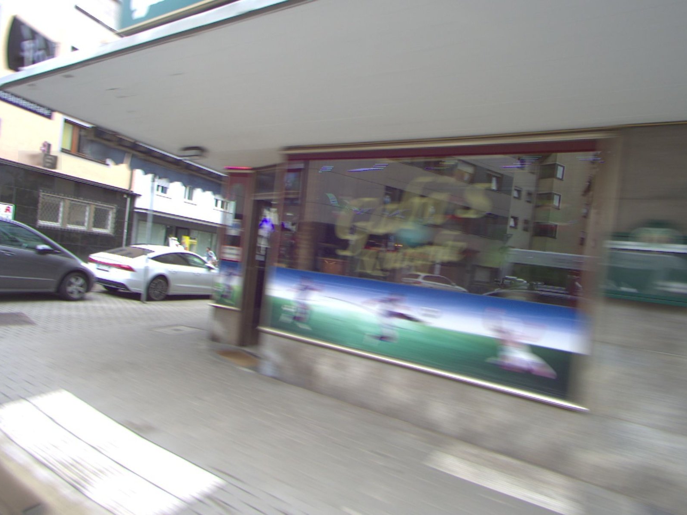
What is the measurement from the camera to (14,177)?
1676cm

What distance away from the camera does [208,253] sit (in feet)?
85.0

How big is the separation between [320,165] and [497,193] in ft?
15.6

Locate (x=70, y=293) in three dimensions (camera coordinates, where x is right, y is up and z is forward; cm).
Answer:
(-574, -73, 859)

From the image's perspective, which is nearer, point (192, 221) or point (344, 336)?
point (344, 336)

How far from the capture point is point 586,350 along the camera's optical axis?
3187mm

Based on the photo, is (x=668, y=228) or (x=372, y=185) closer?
(x=668, y=228)

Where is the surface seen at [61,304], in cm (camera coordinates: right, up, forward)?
(-571, -91, 828)

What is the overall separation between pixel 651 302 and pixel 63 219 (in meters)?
22.0

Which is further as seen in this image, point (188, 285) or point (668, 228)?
point (188, 285)

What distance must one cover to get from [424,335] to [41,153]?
19069 mm

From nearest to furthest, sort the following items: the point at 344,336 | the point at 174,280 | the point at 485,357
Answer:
the point at 485,357 < the point at 344,336 < the point at 174,280

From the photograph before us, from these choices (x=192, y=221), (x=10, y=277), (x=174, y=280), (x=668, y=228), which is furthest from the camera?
(x=192, y=221)

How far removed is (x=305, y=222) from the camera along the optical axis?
468 cm

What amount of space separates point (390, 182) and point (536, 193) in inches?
104

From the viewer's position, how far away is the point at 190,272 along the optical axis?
475 inches

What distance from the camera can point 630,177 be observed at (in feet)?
10.3

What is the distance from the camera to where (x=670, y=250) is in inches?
116

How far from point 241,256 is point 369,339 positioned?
2.80m

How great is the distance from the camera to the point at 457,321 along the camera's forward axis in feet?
12.0

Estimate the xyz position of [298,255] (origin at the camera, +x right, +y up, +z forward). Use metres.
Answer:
(-0.50, 0.02, 4.69)

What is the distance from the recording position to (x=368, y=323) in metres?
4.08

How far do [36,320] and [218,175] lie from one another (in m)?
3.92
